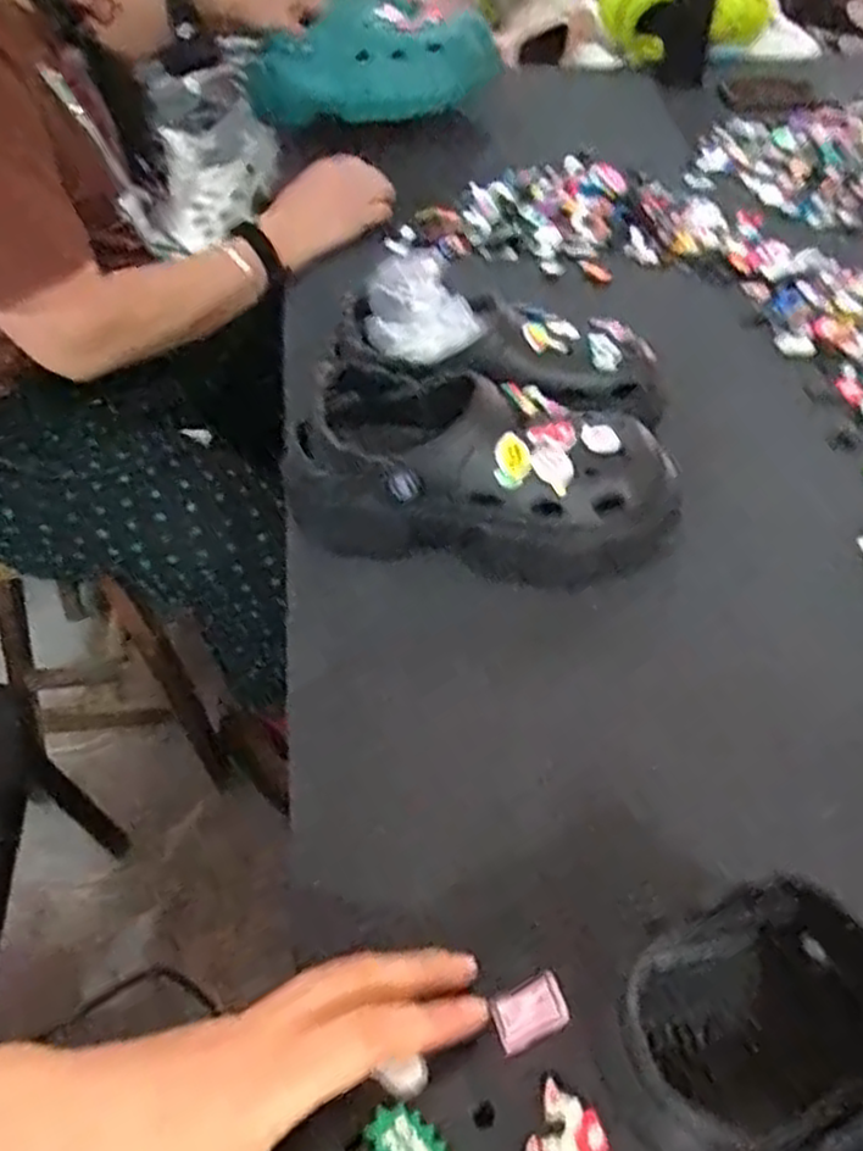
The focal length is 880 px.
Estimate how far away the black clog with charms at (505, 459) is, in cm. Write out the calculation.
Edge pixels: (287, 441), (682, 505)
Actual span ≈ 25.7 cm
Apparent span = sqrt((682 - 287)^2 + (505 - 441)^2) = 400 px
Distance from the camera = focal length * actual span / apparent span = 880 * 25.7 / 400 = 56.5 cm
